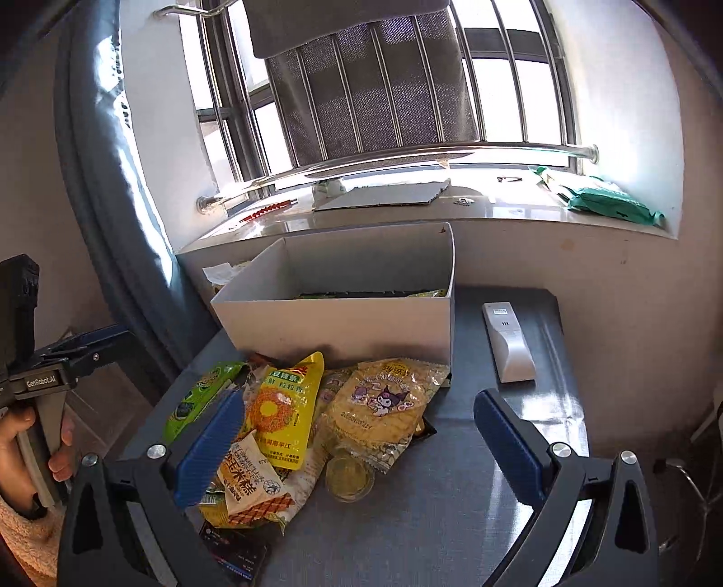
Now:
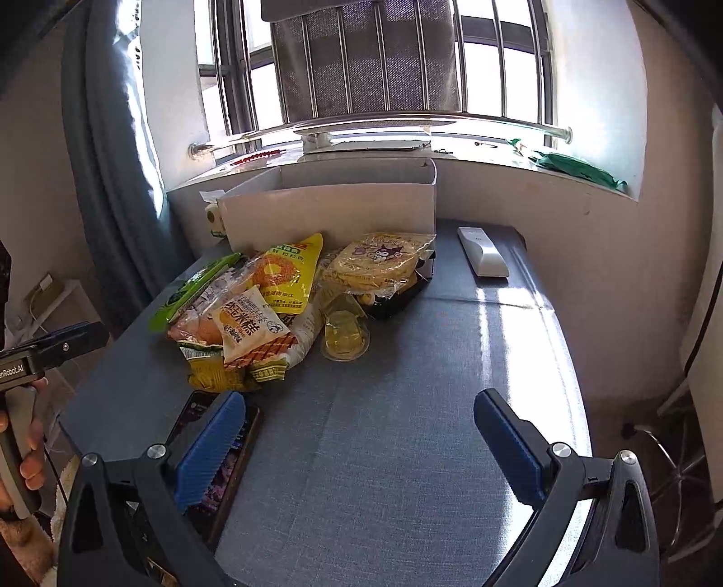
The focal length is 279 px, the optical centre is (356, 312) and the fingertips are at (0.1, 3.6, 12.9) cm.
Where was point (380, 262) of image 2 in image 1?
[380, 416]
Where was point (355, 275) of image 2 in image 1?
[353, 432]
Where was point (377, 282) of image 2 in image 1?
[376, 445]
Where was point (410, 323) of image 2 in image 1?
[420, 456]
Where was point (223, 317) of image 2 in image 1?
[223, 469]
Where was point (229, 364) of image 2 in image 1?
[232, 518]
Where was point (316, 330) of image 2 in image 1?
[318, 473]
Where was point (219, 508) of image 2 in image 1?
out of view
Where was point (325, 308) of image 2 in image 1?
[327, 448]
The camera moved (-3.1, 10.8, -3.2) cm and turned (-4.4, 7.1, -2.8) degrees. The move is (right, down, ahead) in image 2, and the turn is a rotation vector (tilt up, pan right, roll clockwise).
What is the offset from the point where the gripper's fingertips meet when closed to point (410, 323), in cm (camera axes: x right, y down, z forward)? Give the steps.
Match in image 1: (420, 456)
Lens distortion: too large to triangulate
Estimated depth ≈ 27.9 cm
Right of the camera ≈ 5.6 cm
Down from the camera ≈ 1.1 cm
Offset = (right, down, depth) − fingertips = (5.6, 1.1, 27.9) − (0.1, 3.6, 12.9) = (5.5, -2.5, 15.0) cm
Between the fingers? no
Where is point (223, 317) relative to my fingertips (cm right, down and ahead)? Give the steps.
Match in image 1: (223, 469)
Lens distortion: too large to triangulate
Estimated depth ≈ 21.4 cm
Right of the camera ≈ -11.0 cm
Down from the camera ≈ 0.5 cm
Offset = (right, down, depth) − fingertips = (-11.0, 0.5, 21.4) − (0.1, 3.6, 12.9) = (-11.1, -3.1, 8.5) cm
Between the fingers? no
